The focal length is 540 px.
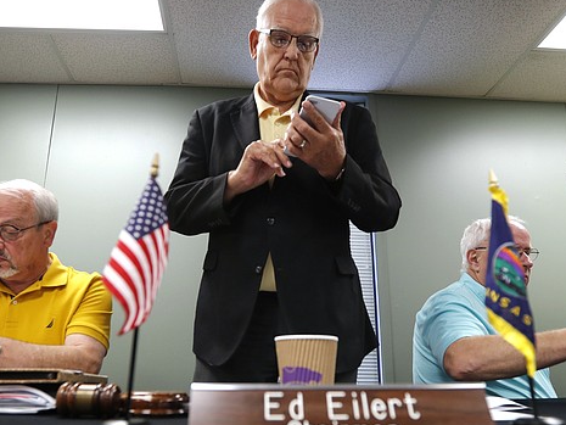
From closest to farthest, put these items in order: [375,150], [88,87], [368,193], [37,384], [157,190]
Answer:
[157,190]
[37,384]
[368,193]
[375,150]
[88,87]

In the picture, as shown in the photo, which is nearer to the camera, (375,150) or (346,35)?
(375,150)

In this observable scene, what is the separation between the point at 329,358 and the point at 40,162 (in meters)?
2.96

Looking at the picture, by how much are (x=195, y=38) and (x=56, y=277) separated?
1.71 meters

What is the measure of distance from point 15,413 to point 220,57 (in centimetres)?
265

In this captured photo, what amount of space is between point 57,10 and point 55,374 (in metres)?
2.40

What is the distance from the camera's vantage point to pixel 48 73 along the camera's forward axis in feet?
10.5

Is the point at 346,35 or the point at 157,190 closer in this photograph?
the point at 157,190

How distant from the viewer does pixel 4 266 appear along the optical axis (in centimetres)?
162

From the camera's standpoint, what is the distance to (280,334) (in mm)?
1107

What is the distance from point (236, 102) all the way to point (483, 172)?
2.50m

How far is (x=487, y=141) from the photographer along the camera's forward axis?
3577 millimetres

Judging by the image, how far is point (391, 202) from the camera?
117 cm

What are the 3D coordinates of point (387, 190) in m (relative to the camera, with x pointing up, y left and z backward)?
(0.05, -0.23, -1.19)

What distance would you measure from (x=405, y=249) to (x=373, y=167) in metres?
2.07

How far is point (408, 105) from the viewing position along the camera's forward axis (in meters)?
3.57

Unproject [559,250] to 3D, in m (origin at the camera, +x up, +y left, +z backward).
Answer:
(-0.23, -1.70, -3.41)

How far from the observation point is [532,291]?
3.30 metres

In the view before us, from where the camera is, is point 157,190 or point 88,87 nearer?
point 157,190

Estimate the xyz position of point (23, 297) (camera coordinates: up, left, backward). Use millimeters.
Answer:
(-268, 815, -1633)

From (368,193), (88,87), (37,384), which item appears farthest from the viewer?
(88,87)

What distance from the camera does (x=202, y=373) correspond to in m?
1.10

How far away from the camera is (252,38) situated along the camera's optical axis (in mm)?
1448
